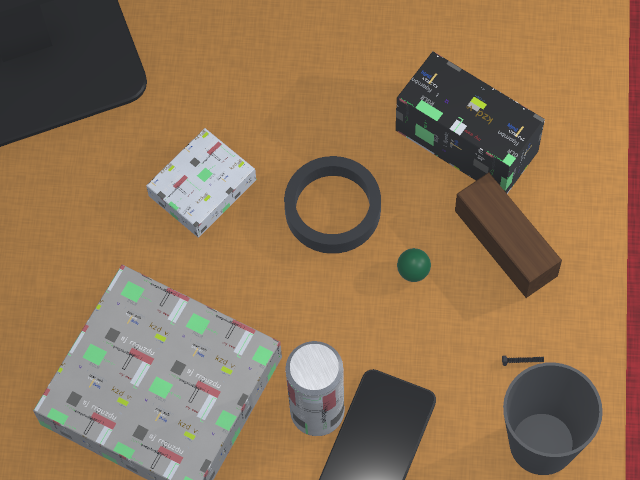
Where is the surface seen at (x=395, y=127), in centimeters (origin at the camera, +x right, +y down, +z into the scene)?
(7.9, -11.7, 194.9)

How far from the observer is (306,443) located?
1.83 meters

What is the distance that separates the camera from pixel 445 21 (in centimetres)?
200.6

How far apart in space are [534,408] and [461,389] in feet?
0.25

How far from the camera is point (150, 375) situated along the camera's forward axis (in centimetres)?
180.7

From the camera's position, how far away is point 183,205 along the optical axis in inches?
74.69

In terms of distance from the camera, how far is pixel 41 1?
1891 millimetres

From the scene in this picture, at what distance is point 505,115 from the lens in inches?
73.85

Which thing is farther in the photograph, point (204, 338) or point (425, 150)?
point (425, 150)

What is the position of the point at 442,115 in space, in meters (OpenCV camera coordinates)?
(0.123, -0.125, 1.877)

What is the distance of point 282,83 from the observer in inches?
77.99

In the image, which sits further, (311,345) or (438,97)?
(438,97)

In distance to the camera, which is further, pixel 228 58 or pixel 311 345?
pixel 228 58

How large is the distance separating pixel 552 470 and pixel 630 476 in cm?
100.8

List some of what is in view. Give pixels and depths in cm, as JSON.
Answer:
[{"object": "can", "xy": [315, 388], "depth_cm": 170.7}, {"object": "block", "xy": [507, 235], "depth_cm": 185.8}]

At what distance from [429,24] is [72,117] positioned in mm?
393

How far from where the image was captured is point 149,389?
1.80m

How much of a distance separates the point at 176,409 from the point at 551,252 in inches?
15.75
